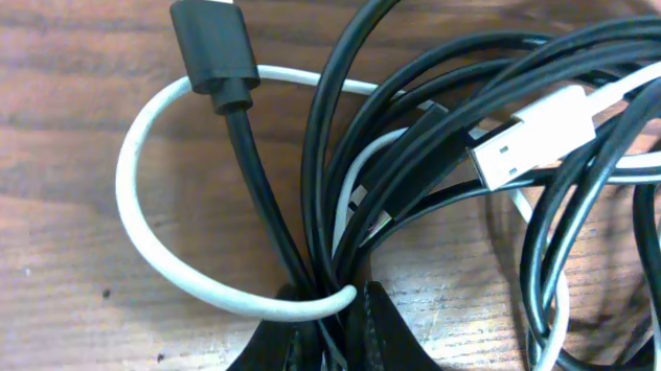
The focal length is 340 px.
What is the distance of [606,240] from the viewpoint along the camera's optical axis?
0.10m

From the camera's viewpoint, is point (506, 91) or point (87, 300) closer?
point (506, 91)

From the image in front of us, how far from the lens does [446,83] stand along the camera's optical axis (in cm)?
8.6

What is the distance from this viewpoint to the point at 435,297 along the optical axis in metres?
0.10

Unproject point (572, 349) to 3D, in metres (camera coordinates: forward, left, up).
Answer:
(0.107, -0.078, -0.053)

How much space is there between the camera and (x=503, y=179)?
7.1 centimetres

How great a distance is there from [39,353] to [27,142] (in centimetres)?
5.8

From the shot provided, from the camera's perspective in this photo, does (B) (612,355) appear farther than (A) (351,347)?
Yes

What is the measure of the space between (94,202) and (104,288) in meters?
0.02

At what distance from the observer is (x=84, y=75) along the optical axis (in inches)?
3.34

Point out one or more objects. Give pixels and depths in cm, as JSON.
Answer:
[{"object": "black plug", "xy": [213, 44], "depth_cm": 6.4}, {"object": "white plug", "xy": [524, 143], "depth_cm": 6.9}]

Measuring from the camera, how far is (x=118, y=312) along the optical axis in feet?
0.31

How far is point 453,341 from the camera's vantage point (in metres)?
0.10

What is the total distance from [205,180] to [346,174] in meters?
0.04

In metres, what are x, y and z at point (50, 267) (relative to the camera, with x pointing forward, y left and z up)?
(0.091, 0.075, -0.022)

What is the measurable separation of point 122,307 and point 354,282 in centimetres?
6.5

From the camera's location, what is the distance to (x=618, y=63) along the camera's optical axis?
7.0 centimetres
